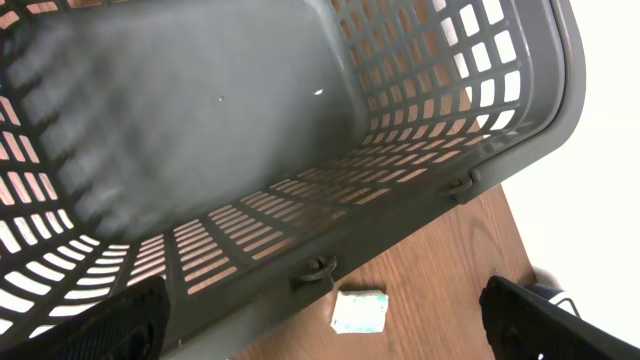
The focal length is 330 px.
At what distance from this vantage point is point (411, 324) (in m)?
0.516

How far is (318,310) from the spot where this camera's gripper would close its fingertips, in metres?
0.383

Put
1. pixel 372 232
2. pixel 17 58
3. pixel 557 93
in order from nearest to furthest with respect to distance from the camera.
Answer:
1. pixel 372 232
2. pixel 557 93
3. pixel 17 58

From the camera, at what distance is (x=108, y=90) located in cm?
33.2

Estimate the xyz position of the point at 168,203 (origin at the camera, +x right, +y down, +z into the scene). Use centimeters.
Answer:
(-16.8, 2.5, 35.5)

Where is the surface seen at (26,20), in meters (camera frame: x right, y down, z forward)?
(-0.276, -0.150, 0.302)

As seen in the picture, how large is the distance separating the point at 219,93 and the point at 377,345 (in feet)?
1.376

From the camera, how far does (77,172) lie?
320 mm

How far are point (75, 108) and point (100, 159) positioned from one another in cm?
5.5

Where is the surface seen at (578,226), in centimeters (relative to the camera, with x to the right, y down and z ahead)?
(42.9, 7.6, 53.6)

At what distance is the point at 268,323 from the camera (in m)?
0.141

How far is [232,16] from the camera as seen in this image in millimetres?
388

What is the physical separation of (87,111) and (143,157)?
67 millimetres

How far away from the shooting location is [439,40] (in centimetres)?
31.6

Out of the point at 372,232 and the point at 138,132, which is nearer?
the point at 372,232

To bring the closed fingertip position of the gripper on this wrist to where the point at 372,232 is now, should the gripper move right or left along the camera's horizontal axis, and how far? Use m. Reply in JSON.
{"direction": "right", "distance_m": 0.027}

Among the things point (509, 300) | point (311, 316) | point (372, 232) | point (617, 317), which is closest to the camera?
point (509, 300)

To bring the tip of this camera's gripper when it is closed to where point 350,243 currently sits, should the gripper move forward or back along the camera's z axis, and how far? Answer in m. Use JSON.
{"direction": "forward", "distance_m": 0.067}

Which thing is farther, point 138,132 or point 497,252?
point 497,252

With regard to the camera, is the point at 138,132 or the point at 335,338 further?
the point at 335,338

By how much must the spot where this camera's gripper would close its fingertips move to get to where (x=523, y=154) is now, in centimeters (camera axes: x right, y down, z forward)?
(12.9, -5.0, 10.9)

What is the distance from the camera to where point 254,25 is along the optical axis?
400mm

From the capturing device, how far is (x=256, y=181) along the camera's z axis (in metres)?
0.396

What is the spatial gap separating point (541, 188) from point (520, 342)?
0.591 meters

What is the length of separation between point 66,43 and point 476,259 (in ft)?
2.163

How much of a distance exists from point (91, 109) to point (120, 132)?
34 millimetres

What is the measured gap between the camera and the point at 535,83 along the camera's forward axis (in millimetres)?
242
